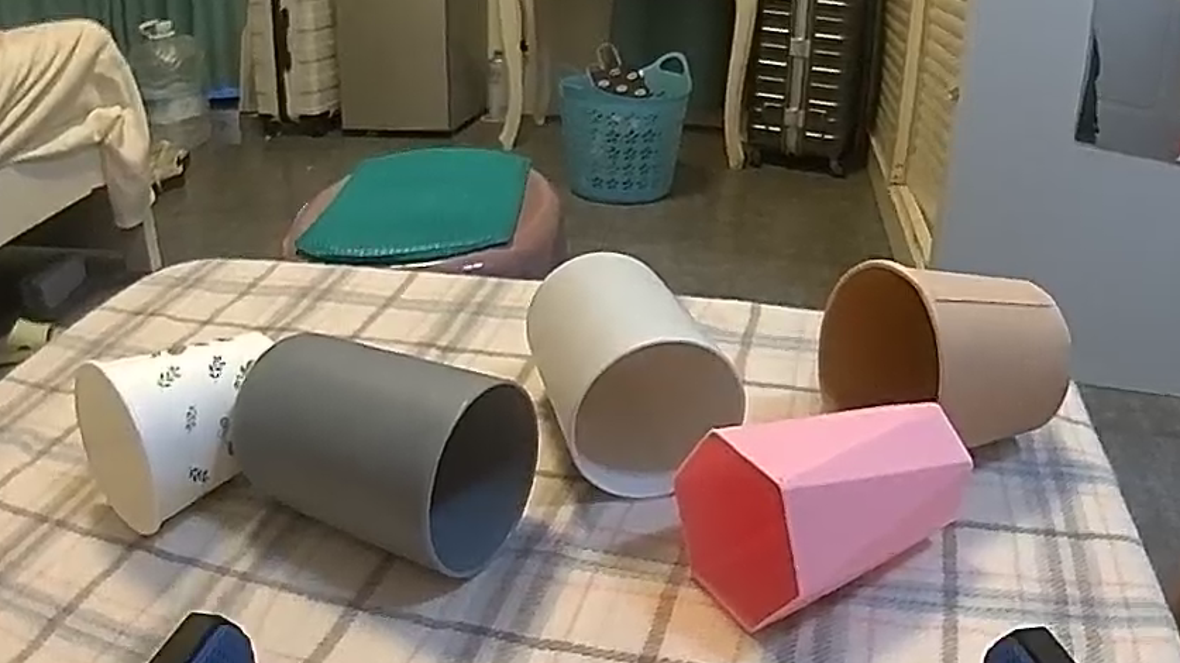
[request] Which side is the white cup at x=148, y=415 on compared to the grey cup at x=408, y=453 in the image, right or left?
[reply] left
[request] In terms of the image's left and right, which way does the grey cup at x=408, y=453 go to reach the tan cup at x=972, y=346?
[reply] right
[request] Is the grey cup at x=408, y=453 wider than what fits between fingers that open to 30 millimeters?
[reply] yes
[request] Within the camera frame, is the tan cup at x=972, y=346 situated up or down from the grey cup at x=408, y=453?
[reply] up
